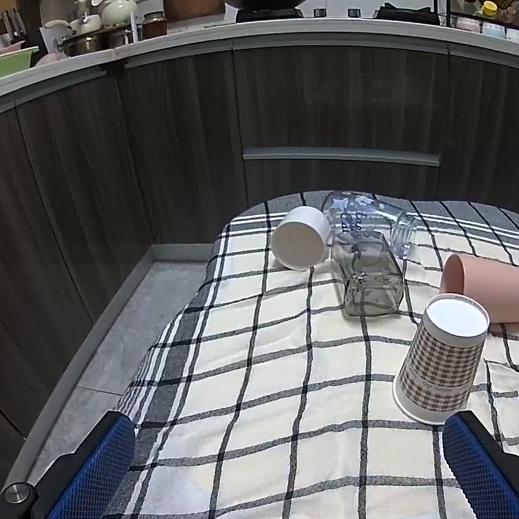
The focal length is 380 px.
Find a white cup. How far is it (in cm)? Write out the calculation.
Location: (298, 242)
Opposite edges: (294, 269), (304, 205)
Apparent size = √((304 − 294)² + (269 − 205)²) = 65 px
True size ≈ 8.1 cm
Depth = focal length × true size / apparent size = 380 × 8.1 / 65 = 47.4 cm
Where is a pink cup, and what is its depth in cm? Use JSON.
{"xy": [508, 292], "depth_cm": 34.4}
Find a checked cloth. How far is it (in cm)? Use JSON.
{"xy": [281, 487], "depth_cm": 25.8}
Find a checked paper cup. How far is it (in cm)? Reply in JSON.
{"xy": [433, 383], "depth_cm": 27.2}
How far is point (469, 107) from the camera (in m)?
0.86
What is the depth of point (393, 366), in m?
0.35
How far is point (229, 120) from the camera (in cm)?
99.6
